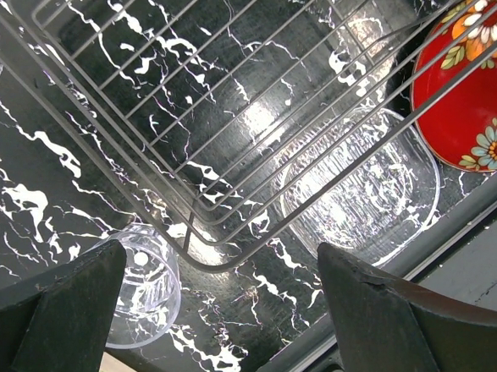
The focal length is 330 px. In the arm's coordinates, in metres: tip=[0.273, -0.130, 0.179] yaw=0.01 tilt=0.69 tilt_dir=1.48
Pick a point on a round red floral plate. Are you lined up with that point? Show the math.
Round red floral plate: at (458, 127)
Spot straight below the gripper: (209, 194)
Offset right in the image ≈ 0.238 m
Offset up in the image ≈ 0.067 m
Image right, in the arm's axes = (cos(yaw), sin(yaw)) = (cos(0.01), sin(0.01)) = (1.000, 0.010)
Image up, in the arm's axes = (-sin(yaw), cos(yaw)) = (-0.010, 1.000)
Move = offset right · image right + offset up · image up = 0.238 · (1.000, 0.010) + 0.067 · (-0.010, 1.000) = (0.237, 0.069) m
New position = tip + move = (0.273, -0.130) + (0.237, 0.069) = (0.510, -0.061) m
Distance to move = √(0.237² + 0.069²) = 0.247 m
Lined up (within 0.02 m)? 0.247 ≥ 0.02, so no
